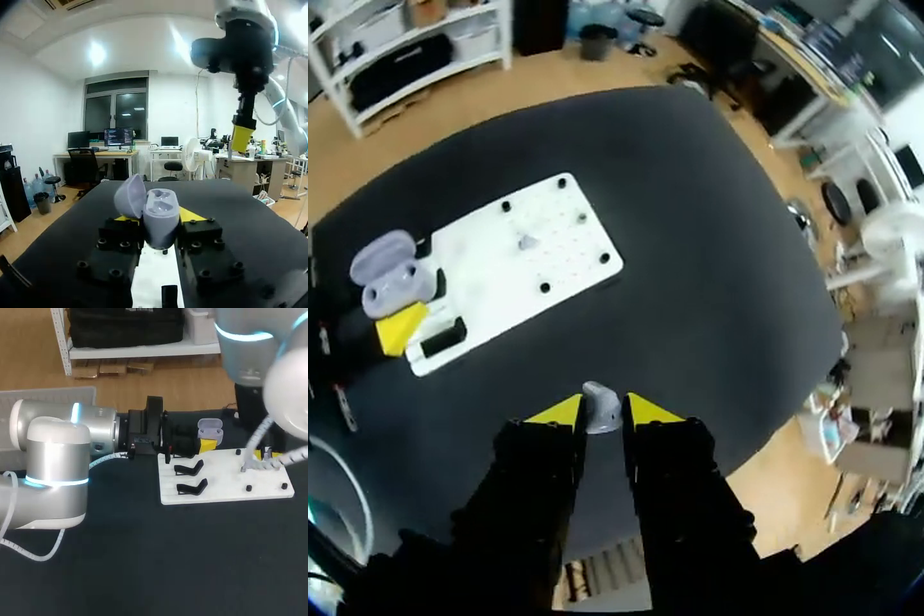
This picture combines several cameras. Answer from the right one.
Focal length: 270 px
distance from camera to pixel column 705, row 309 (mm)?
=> 357mm
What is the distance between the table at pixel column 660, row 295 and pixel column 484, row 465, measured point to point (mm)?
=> 314mm
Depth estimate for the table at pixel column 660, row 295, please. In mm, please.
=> 346mm
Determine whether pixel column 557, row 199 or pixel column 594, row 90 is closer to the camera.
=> pixel column 557, row 199
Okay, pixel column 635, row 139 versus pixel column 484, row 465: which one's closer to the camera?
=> pixel column 484, row 465
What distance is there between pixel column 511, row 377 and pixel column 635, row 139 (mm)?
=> 398mm
